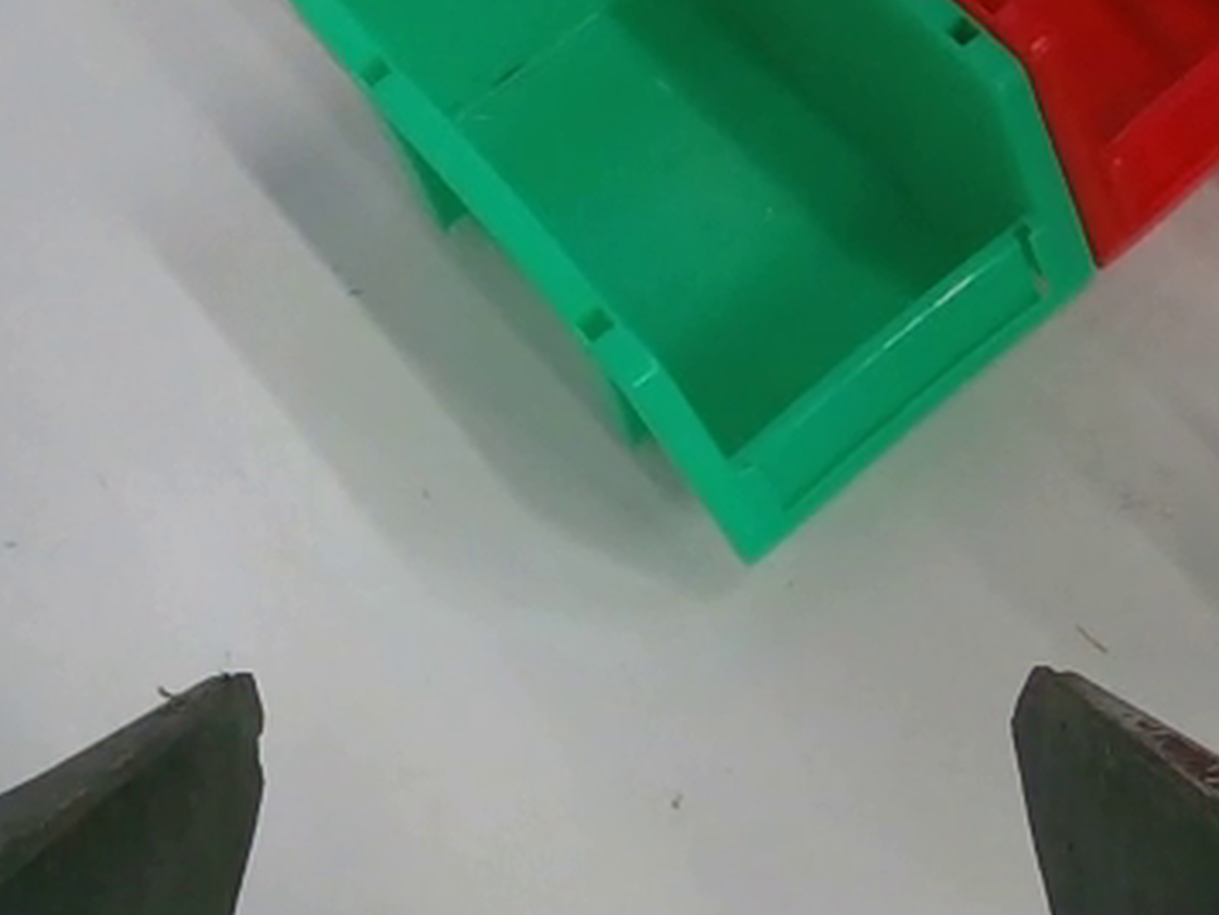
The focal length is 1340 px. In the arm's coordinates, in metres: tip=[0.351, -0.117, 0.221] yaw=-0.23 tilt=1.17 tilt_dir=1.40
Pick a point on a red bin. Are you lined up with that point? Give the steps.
Red bin: at (1159, 46)
Going straight down, the gripper lands at: (746, 825)
Gap right in the picture ~ 0.128 m
Gap up in the picture ~ 0.222 m
Picture right, in the arm's axes = (cos(yaw), sin(yaw)) = (cos(-0.23), sin(-0.23)) = (0.974, -0.228)
Picture up, in the arm's axes = (-sin(yaw), cos(yaw)) = (0.228, 0.974)
Move = gap right * picture right + gap up * picture up = 0.128 * (0.974, -0.228) + 0.222 * (0.228, 0.974) = (0.175, 0.187) m
Goal = tip + move = (0.351, -0.117) + (0.175, 0.187) = (0.526, 0.070) m
Distance to move = sqrt(0.175**2 + 0.187**2) = 0.256 m
Lined up (within 0.02 m)? 0.256 >= 0.02, so no
